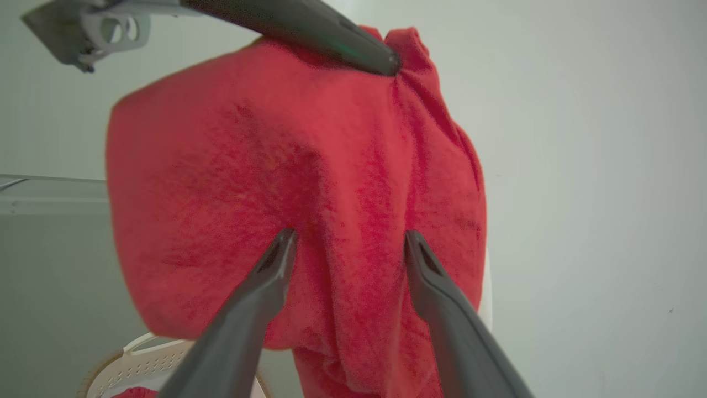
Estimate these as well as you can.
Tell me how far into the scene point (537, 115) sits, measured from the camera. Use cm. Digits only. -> 53.0
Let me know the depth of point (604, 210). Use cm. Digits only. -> 46.0
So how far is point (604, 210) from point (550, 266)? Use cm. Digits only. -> 13.5
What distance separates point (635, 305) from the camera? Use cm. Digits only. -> 42.9
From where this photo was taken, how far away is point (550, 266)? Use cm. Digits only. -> 51.3
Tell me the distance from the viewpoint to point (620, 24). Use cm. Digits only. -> 43.8
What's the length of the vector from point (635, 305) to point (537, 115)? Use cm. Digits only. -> 38.6
